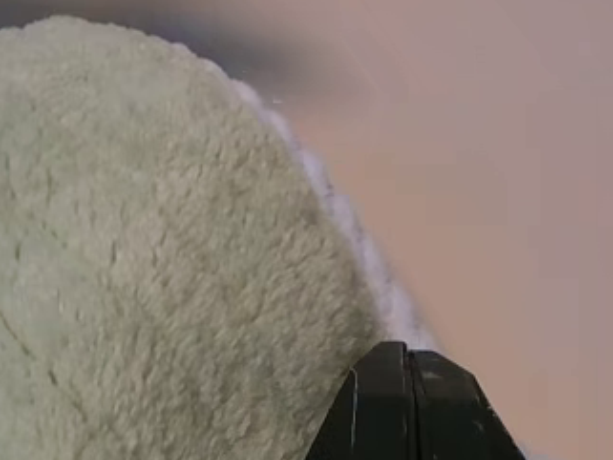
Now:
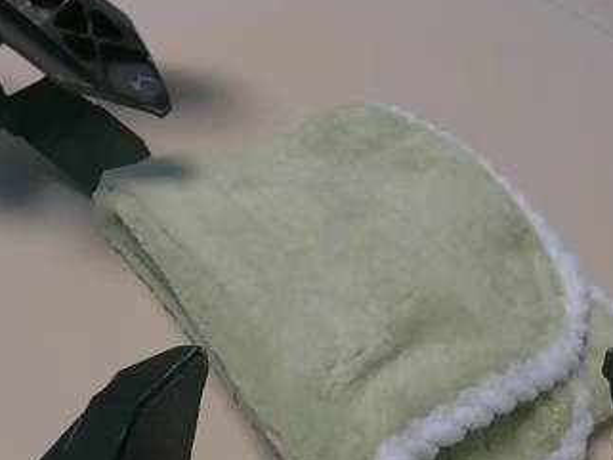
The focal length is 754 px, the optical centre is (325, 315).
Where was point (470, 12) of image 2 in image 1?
out of view
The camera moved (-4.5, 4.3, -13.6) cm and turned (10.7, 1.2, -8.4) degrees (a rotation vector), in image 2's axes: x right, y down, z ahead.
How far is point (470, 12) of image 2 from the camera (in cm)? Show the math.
In image 1: out of view, so can't triangulate
Estimated depth ≈ 48.6 cm
